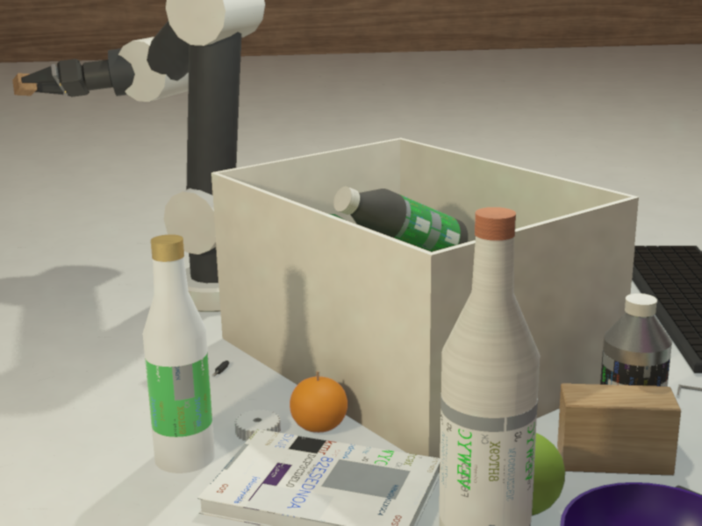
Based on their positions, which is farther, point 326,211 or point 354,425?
point 326,211

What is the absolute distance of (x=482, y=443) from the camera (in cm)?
74.7

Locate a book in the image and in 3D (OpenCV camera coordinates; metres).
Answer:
(319, 484), at (-0.029, 0.205, 0.900)

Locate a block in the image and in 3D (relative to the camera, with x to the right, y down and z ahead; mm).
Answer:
(23,87), at (-474, -254, 1409)

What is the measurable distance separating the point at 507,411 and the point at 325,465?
9.96 inches

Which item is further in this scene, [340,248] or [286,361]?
[286,361]

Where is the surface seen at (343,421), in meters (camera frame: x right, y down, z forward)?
(-0.008, 0.170, 1.046)

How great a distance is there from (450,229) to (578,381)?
24.4cm

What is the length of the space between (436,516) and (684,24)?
3556 mm

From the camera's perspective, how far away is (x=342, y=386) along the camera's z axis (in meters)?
1.051

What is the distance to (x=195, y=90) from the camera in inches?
49.62

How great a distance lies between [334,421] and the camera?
1.004 m

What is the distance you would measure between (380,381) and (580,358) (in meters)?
0.233

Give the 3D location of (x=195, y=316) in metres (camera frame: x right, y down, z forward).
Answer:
(-0.147, 0.051, 0.922)

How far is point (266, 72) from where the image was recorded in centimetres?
345.1

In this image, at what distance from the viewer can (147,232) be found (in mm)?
1692

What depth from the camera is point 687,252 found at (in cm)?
150.4

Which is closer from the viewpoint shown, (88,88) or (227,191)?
(227,191)

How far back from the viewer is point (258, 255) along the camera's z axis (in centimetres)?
113.7
